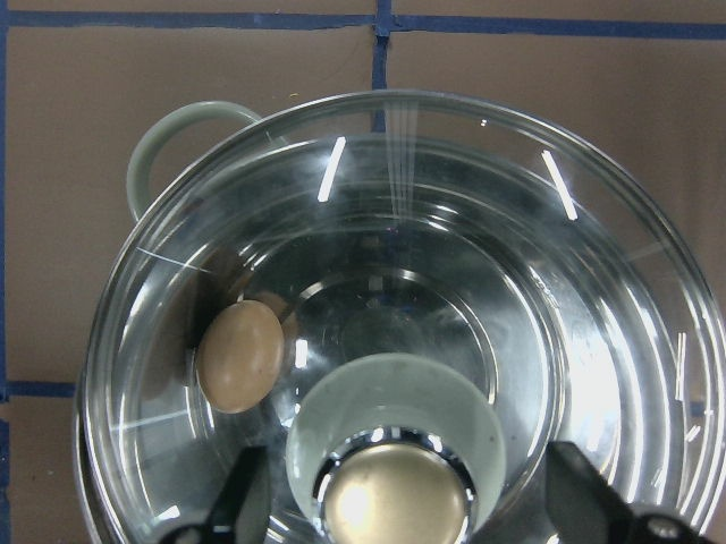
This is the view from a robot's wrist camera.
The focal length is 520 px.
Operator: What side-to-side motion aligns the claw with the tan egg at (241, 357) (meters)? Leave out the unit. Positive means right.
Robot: -0.073
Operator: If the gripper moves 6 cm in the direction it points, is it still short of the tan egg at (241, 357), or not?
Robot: yep
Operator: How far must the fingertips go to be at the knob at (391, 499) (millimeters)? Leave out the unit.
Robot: 11
